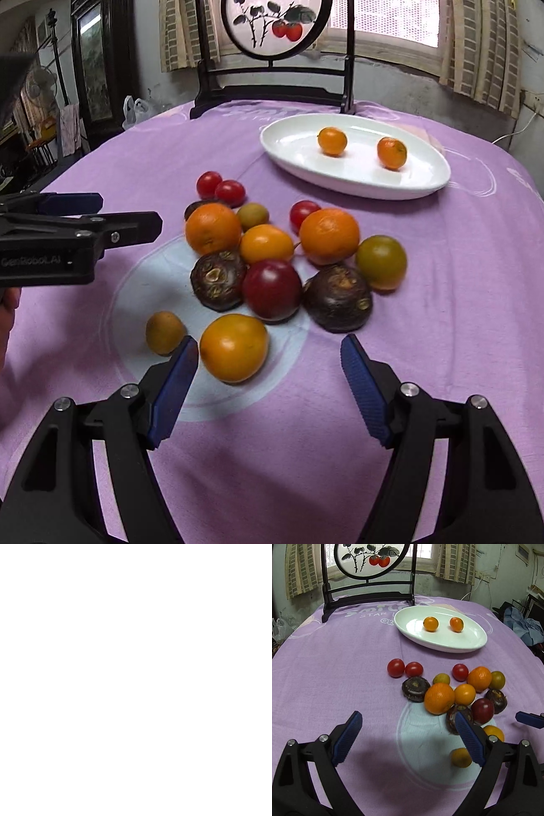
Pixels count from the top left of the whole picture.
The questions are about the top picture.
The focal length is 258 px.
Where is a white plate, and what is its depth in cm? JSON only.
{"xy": [300, 153], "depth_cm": 31.9}
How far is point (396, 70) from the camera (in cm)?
69.6
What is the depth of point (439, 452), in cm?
9.8
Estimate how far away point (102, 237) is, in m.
0.10
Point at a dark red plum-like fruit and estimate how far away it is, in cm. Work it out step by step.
Location: (272, 289)
Edge pixels: (272, 259), (272, 323)
Span in pixels = 323 - 259 = 64 px
Physical span ~ 4.0 cm
Distance from the camera = focal length * physical span / span in pixels = 258 * 4.0 / 64 = 16.1 cm
